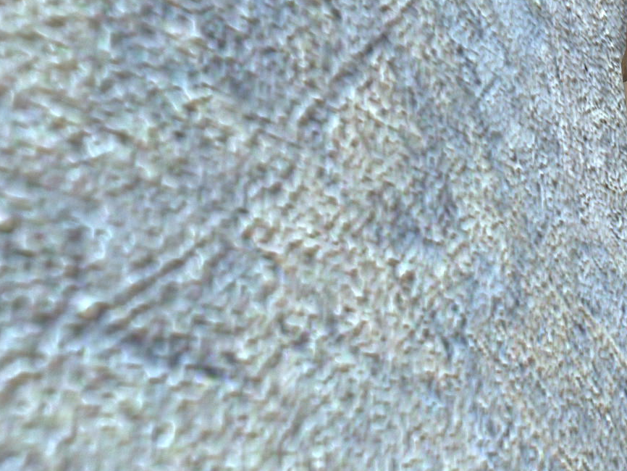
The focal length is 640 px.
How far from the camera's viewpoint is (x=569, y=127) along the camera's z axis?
0.53 metres

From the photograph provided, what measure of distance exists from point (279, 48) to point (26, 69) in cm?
13

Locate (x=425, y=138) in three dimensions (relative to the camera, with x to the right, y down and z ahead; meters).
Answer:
(0.07, -0.06, 0.39)

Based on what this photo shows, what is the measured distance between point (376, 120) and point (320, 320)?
13cm

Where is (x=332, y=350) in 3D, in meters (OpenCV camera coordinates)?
(0.01, 0.05, 0.30)

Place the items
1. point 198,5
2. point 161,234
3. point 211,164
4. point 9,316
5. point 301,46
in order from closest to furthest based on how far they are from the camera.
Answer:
point 9,316 < point 161,234 < point 211,164 < point 198,5 < point 301,46

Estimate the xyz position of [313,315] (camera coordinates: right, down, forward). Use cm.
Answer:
(0, 4, 30)

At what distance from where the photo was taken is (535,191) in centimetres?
47

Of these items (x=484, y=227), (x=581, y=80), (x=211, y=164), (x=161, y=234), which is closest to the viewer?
(x=161, y=234)

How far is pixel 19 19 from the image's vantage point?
0.24 metres

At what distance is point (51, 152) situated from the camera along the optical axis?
0.24 meters

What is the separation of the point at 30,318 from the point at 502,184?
32 cm

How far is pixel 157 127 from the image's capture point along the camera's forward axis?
27 centimetres

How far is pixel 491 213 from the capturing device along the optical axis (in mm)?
421

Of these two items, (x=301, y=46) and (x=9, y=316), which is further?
(x=301, y=46)

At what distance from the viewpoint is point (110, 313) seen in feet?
0.77

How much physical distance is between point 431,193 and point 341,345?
0.12 meters

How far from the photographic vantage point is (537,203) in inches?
18.2

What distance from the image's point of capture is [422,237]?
0.37 m

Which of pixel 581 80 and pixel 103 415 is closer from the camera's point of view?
pixel 103 415

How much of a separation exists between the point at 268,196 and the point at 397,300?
93 mm

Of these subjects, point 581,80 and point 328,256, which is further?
point 581,80

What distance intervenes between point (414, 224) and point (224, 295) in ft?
0.46
